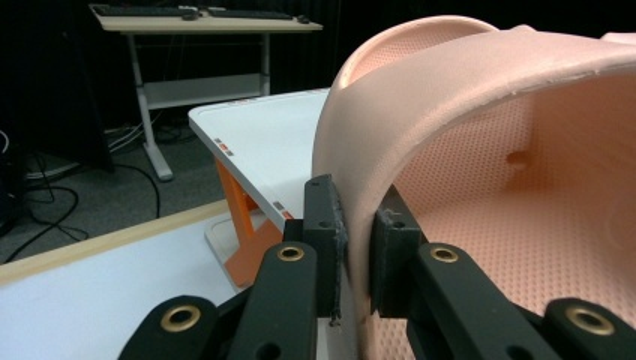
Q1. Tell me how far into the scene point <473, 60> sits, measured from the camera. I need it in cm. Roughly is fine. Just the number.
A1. 8

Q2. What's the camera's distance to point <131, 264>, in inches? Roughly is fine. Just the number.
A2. 15

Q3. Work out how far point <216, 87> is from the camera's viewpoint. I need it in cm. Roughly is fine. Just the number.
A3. 199

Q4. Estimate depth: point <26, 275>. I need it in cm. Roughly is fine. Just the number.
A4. 36

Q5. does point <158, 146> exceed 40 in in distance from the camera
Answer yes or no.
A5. yes

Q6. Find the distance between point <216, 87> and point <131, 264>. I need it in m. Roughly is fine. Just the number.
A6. 1.79

